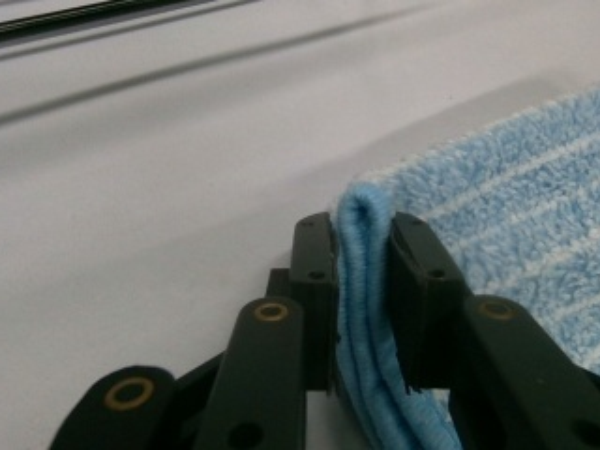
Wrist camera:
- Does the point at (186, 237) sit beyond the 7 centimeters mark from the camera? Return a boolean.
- True
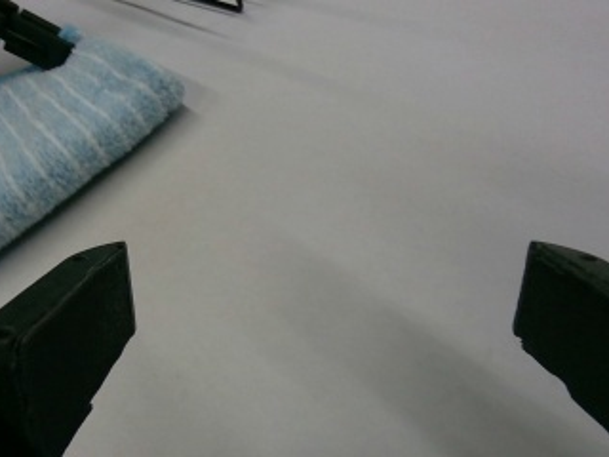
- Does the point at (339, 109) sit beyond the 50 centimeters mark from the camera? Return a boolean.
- False
